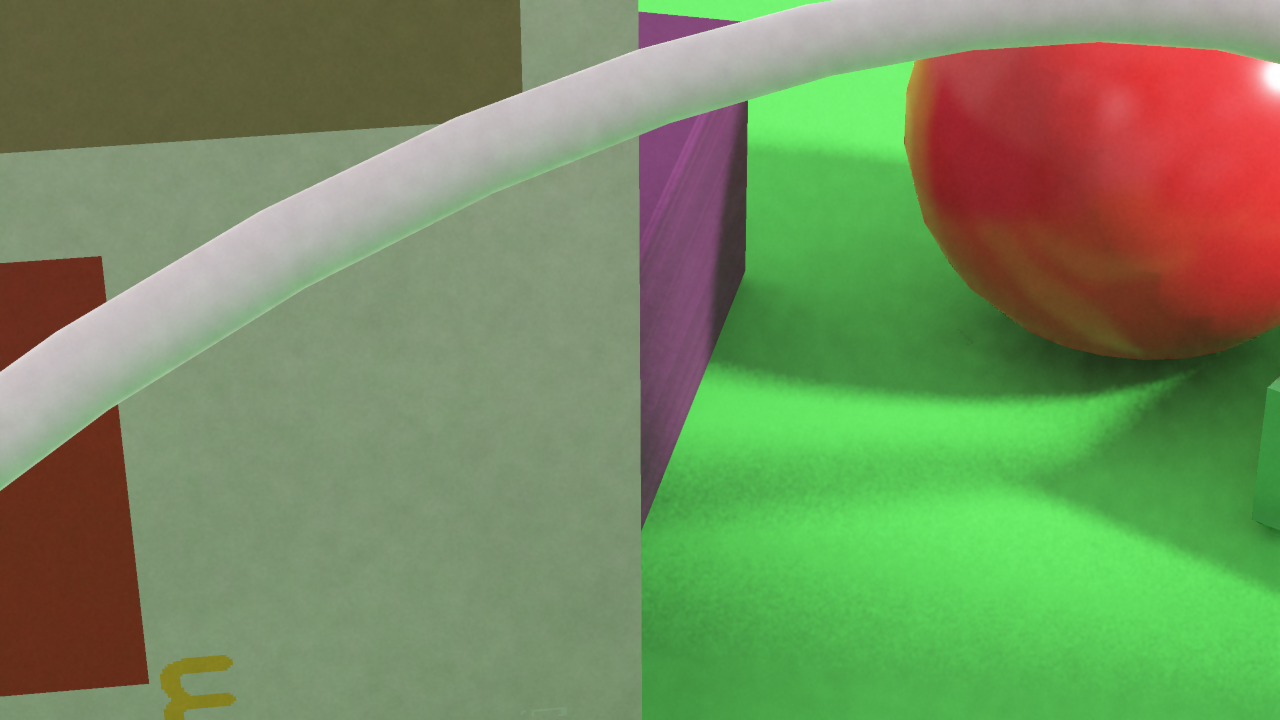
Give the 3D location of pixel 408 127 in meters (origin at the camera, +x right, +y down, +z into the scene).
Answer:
(-0.027, -0.027, 0.361)

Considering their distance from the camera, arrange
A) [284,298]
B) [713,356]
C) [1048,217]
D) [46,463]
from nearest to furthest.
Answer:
[284,298], [46,463], [1048,217], [713,356]

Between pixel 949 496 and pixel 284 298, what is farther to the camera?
pixel 949 496

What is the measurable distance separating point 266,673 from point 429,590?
0.079ft

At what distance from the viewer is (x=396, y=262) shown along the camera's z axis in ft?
1.21

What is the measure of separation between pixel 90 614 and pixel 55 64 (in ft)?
0.25

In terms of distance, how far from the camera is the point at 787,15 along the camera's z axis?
1.067ft

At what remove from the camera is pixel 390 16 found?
1.158 feet

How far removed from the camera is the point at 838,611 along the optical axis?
18.41 inches

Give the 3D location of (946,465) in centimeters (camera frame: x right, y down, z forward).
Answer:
(4.9, 1.7, 50.1)

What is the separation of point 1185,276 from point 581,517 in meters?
0.14

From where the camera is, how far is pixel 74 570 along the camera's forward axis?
387 millimetres

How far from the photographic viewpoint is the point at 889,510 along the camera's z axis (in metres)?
0.49

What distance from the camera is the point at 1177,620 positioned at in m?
0.47

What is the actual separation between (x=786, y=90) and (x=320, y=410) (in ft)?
0.82

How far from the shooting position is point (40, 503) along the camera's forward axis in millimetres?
381

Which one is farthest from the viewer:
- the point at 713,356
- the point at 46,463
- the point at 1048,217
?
the point at 713,356

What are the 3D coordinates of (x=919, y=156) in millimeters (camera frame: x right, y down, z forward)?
(46, -33, 512)

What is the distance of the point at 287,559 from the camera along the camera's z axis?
1.281 feet

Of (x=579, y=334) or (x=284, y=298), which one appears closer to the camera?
(x=284, y=298)

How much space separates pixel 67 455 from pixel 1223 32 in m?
0.15

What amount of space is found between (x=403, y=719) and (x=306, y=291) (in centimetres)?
6.6
